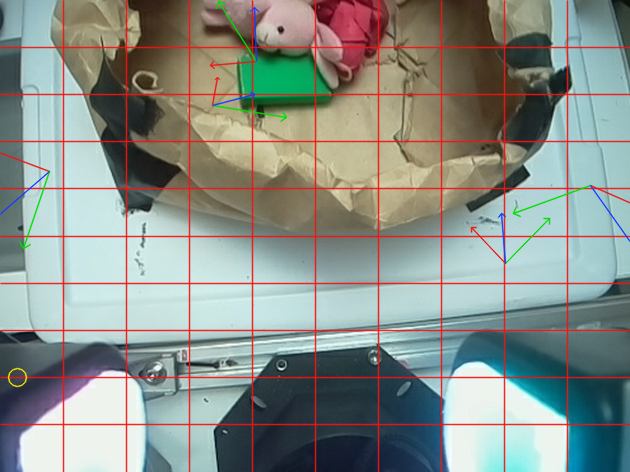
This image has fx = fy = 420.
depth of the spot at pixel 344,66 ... 30 centimeters
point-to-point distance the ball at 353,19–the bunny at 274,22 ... 6 centimeters
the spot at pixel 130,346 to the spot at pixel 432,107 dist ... 29 centimeters
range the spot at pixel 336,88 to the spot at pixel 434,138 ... 8 centimeters
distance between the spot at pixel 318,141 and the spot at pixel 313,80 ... 4 centimeters
